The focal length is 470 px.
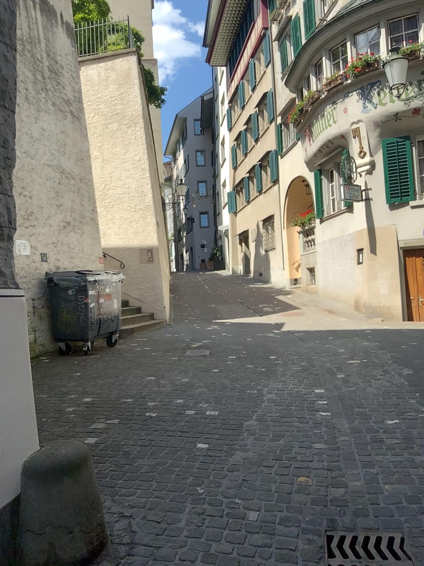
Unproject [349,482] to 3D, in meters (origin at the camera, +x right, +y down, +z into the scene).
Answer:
(0.81, 1.19, 2.79)

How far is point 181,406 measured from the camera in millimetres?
4387

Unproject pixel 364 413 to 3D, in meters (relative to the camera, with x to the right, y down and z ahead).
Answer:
(1.29, 1.12, 4.00)

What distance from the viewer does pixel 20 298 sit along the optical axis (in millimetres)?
2146

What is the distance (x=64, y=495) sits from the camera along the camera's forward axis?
6.79 ft

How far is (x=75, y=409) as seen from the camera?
4344 mm

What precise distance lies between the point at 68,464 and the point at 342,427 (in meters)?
2.33

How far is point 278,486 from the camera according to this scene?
276 centimetres

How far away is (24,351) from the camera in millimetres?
2176

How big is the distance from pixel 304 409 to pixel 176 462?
59.5 inches

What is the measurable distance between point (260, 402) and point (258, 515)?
2035 millimetres

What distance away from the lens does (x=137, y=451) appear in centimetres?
334

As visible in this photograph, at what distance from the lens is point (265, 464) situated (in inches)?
121

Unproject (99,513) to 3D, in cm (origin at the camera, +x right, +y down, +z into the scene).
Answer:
(-52, 107, 217)

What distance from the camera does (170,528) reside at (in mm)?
2340
